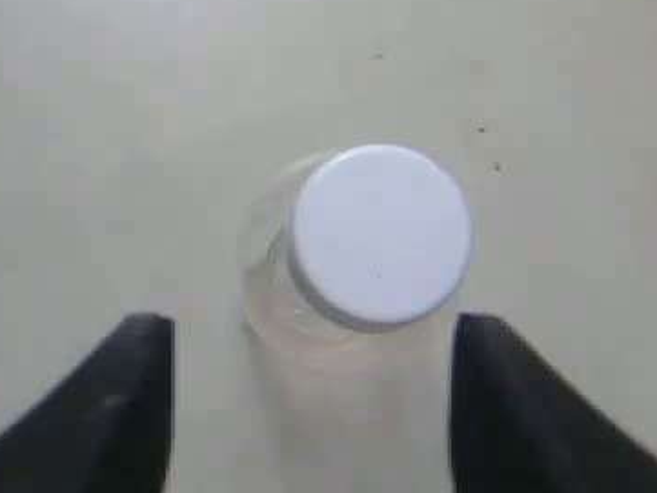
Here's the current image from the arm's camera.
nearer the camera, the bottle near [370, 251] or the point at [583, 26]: The bottle near [370, 251].
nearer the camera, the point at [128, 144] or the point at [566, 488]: The point at [566, 488].
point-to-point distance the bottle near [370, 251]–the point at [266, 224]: 156 mm.
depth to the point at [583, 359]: 345 mm.
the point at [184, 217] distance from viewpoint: 339 mm.
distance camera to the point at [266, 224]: 341 mm.
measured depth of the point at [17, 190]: 336 mm.
